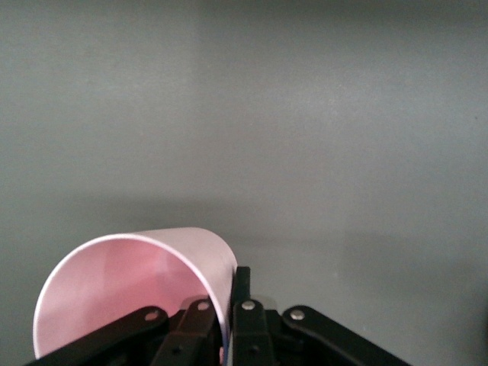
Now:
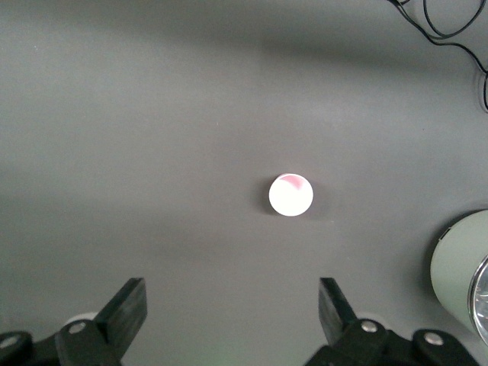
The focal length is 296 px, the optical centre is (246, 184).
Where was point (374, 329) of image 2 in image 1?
on the gripper
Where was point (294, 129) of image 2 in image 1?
[263, 133]
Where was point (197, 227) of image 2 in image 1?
hidden
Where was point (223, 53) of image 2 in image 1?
[139, 21]
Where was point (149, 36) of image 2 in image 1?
[20, 2]
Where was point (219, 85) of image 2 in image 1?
[138, 72]
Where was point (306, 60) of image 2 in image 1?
[273, 20]
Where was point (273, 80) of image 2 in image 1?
[222, 57]
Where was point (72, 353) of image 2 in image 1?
on the gripper
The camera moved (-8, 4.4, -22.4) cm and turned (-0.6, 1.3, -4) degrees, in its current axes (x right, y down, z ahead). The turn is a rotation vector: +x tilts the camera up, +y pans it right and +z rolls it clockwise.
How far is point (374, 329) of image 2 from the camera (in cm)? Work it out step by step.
Match in image 1: it moves with the camera, so can't triangulate
Depth by eye ≈ 10.1 cm
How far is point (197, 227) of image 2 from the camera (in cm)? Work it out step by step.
Match in image 1: hidden, so can't triangulate
Depth by eye ≈ 63.1 cm
